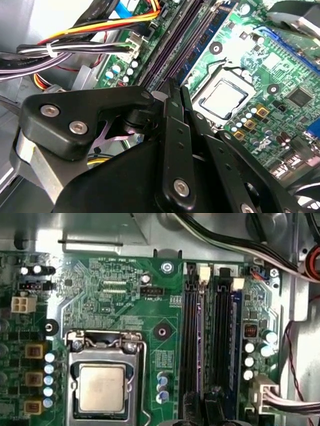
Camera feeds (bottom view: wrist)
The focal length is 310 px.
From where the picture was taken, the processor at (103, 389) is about 198 mm away.
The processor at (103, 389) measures 30 mm across.
